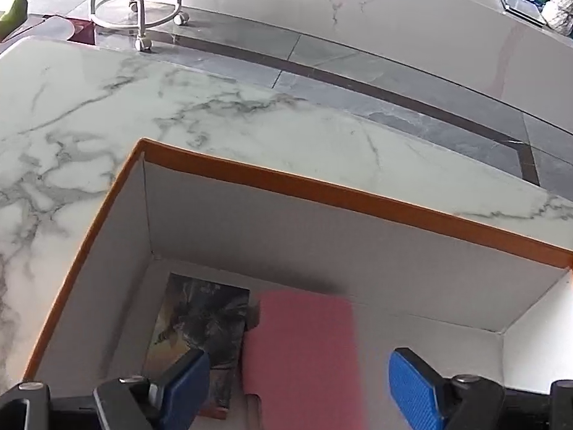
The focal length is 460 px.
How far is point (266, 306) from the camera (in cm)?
29.9
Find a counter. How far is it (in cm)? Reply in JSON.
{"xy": [64, 158], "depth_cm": 37.4}
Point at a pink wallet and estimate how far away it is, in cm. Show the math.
Pixel: (305, 368)
Opposite edges: (240, 365), (358, 363)
Size in the image = sqrt((358 - 240)^2 + (365 - 363)^2) = 118 px
True size: about 7.8 cm
Distance from the camera = focal length * true size / size in the image = 460 * 7.8 / 118 = 30.4 cm
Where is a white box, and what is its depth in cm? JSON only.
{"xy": [299, 244], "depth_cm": 29.3}
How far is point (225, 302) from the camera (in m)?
0.29
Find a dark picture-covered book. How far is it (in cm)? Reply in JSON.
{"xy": [200, 325], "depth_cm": 28.2}
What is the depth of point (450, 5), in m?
1.19
